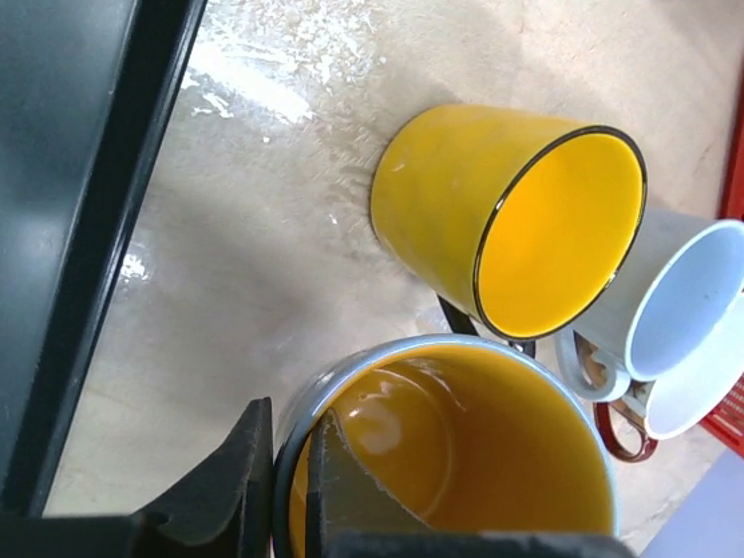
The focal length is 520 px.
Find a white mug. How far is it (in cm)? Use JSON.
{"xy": [680, 277], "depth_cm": 28.3}
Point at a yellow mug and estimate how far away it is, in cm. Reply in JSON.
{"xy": [551, 233], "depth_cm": 24.7}
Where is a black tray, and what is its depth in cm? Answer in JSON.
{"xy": [28, 107], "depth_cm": 17.5}
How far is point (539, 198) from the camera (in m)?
0.250
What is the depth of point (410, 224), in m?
0.220
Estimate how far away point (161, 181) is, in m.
0.207
